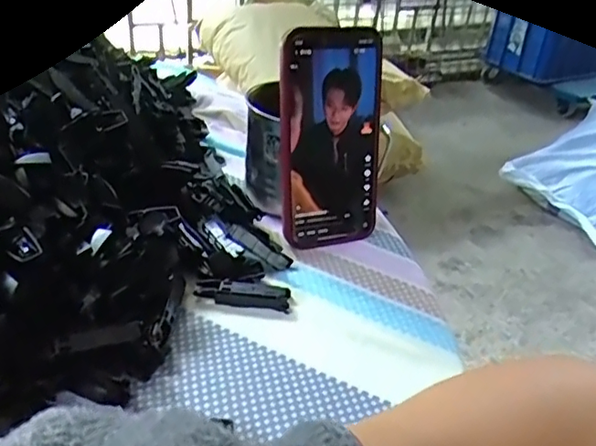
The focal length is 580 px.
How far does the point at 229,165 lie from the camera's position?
1.821 feet

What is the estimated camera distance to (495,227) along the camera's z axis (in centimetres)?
203.8

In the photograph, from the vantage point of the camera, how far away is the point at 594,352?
1.60m

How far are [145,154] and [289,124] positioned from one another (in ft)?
0.39

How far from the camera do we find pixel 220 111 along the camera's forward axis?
0.64 meters

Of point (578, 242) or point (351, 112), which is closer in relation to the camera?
point (351, 112)

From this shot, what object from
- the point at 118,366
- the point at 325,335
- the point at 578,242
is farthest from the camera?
the point at 578,242

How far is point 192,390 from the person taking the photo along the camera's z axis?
33.0 centimetres

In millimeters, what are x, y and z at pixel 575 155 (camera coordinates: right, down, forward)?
(994, -241, 2088)

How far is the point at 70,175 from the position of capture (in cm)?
37.4

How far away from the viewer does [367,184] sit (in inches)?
17.85

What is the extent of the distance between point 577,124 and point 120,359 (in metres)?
2.63

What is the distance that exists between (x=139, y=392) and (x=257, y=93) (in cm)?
24.8

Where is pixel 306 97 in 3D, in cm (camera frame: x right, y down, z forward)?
(0.6, -9.0, 41.6)

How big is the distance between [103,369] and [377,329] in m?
0.17

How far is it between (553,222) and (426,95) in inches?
26.30

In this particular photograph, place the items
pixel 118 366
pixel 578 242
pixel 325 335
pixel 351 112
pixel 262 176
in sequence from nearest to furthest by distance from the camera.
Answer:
pixel 118 366
pixel 325 335
pixel 351 112
pixel 262 176
pixel 578 242

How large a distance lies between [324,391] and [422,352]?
7.5 cm

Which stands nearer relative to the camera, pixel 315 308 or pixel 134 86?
pixel 315 308

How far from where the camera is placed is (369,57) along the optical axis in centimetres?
42.6

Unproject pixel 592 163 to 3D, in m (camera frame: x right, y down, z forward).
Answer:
(1.023, -0.208, 2.023)

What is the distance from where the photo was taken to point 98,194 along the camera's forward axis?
14.99 inches

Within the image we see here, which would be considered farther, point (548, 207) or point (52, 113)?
point (548, 207)
